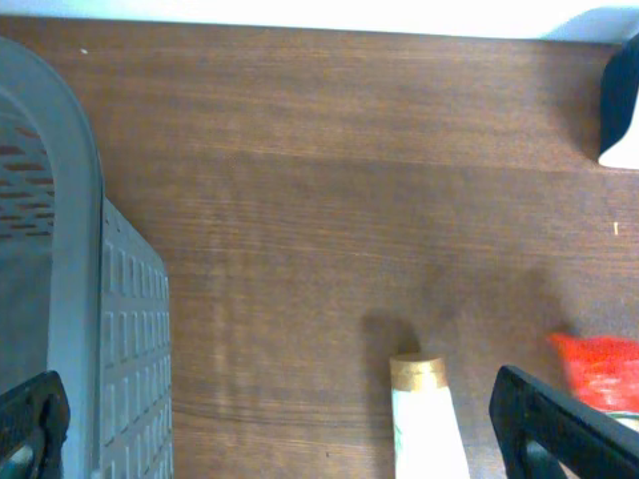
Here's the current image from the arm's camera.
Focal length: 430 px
In this image, the point at (x=563, y=57) is behind the point at (x=264, y=377) by roughly 8 centimetres.
In this image, the point at (x=313, y=40) is behind the point at (x=369, y=439) by roughly 7 centimetres.
The z-distance from the camera to the point at (x=622, y=61) is 45 centimetres.
The camera sees the point at (x=370, y=318) at a depth of 43 centimetres.
